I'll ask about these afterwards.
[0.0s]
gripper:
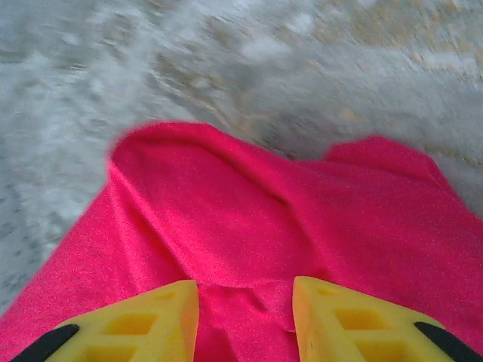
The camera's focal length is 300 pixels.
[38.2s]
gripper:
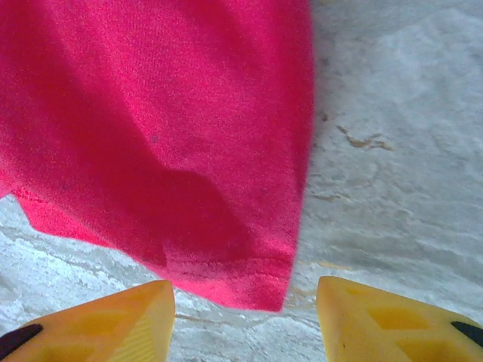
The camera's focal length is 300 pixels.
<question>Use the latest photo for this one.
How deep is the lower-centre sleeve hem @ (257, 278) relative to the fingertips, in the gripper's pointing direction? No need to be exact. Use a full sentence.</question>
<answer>The remaining forward travel before the fingers are even with the lower-centre sleeve hem @ (257, 278) is 16 millimeters.</answer>
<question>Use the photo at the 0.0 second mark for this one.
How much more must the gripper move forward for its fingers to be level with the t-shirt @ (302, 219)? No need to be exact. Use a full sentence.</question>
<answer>The approach depth from the fingertips to the t-shirt @ (302, 219) is about 69 millimeters.</answer>
